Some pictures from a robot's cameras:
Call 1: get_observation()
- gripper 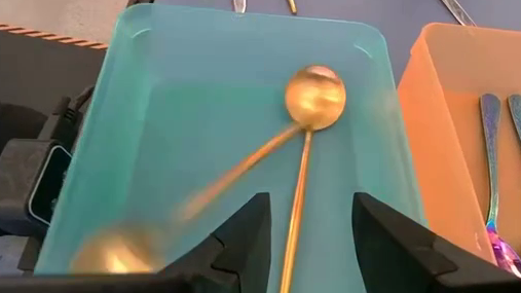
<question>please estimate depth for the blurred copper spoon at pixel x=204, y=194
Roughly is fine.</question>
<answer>about 24cm</answer>
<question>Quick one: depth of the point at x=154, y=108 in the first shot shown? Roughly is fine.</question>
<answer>about 27cm</answer>
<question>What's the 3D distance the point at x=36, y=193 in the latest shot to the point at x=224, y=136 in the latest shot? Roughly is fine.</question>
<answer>about 13cm</answer>
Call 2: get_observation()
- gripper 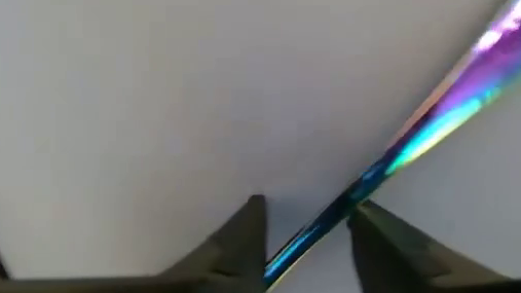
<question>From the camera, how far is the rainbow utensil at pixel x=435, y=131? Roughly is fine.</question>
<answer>about 10cm</answer>
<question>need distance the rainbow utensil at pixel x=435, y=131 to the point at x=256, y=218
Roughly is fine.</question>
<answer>about 6cm</answer>
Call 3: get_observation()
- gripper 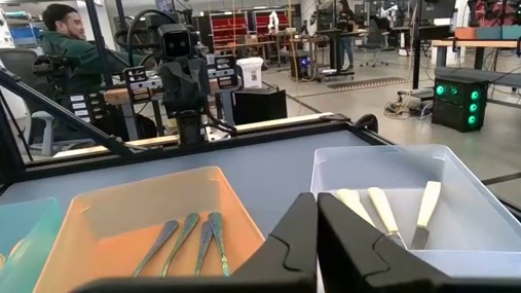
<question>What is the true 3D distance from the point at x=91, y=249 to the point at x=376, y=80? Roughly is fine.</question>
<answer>about 531cm</answer>
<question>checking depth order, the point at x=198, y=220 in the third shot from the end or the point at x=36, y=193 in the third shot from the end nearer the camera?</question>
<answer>the point at x=36, y=193 in the third shot from the end</answer>
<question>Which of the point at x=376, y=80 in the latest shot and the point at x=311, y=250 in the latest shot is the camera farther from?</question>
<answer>the point at x=376, y=80 in the latest shot</answer>
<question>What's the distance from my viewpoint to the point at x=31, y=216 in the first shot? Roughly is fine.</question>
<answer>about 17cm</answer>
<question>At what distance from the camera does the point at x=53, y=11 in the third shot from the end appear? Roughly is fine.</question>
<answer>about 137cm</answer>
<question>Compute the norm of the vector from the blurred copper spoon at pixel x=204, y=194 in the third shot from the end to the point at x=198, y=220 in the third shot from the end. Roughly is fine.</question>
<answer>about 2cm</answer>
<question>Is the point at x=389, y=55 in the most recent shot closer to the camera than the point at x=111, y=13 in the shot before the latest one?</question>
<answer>nope</answer>
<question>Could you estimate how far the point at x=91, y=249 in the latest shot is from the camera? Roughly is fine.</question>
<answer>about 42cm</answer>
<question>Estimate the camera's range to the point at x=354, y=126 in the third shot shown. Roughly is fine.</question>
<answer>about 75cm</answer>
